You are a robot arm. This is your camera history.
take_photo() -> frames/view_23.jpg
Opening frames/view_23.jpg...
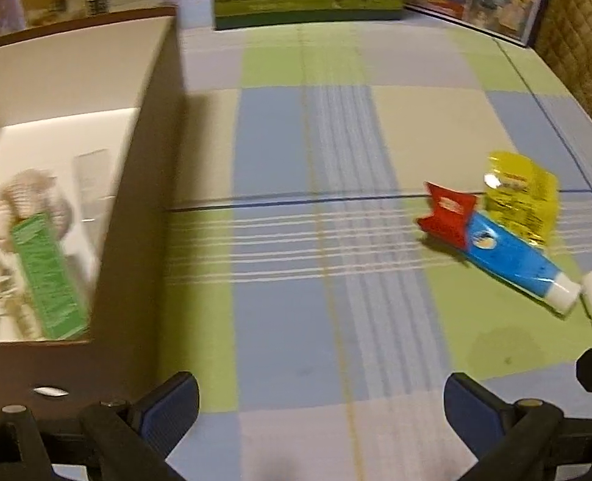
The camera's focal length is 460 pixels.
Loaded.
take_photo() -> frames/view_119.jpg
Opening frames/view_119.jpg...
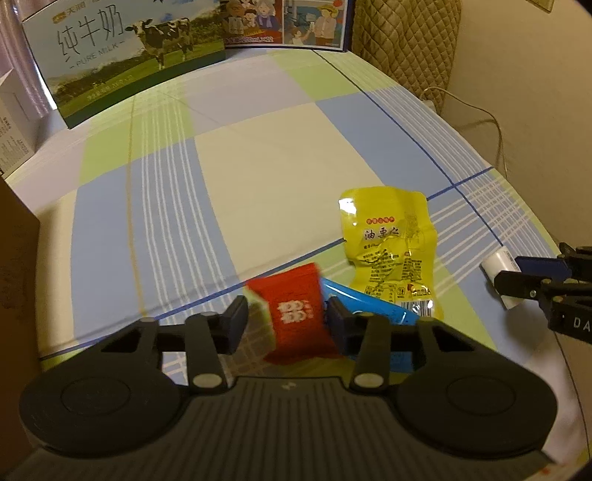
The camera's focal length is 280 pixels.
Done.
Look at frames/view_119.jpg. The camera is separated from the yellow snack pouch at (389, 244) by 0.176 m.
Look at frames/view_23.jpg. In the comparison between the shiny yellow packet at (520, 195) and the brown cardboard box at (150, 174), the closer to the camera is the brown cardboard box.
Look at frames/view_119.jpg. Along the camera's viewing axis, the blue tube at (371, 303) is 0.166 m out.
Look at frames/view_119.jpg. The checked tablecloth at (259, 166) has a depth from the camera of 0.244 m.
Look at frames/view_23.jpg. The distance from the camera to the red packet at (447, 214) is 0.335 m.
